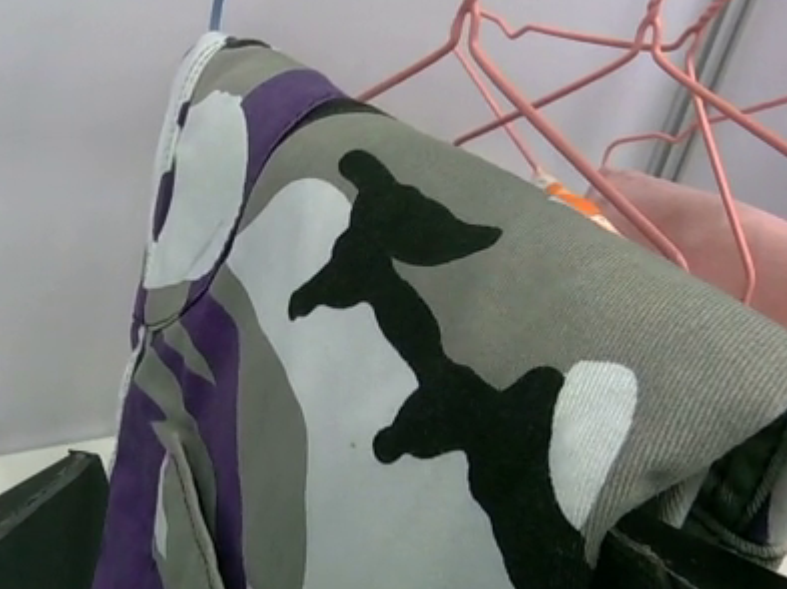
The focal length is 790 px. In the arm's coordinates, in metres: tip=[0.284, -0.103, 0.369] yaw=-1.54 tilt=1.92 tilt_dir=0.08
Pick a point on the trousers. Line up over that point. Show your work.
Trousers: at (407, 491)
Going straight down, the gripper lands at: (299, 488)
Offset right in the picture ≈ 0.017 m
Offset up in the picture ≈ -0.016 m
Picture right, in the arm's axes = (cos(yaw), sin(yaw)) = (cos(-1.54), sin(-1.54)) = (0.031, -1.000)
Picture up, in the arm's axes = (-sin(yaw), cos(yaw)) = (1.000, 0.031)
Move = offset right × picture right + offset up × picture up = 0.017 × (0.031, -1.000) + (-0.016) × (1.000, 0.031) = (-0.015, -0.017) m
New position = tip + move = (0.284, -0.103) + (-0.015, -0.017) = (0.269, -0.120) m
Distance to move = √((-0.015)² + (-0.017)²) = 0.023 m
Already lined up (within 0.02 m)? 0.023 ≥ 0.02, so no
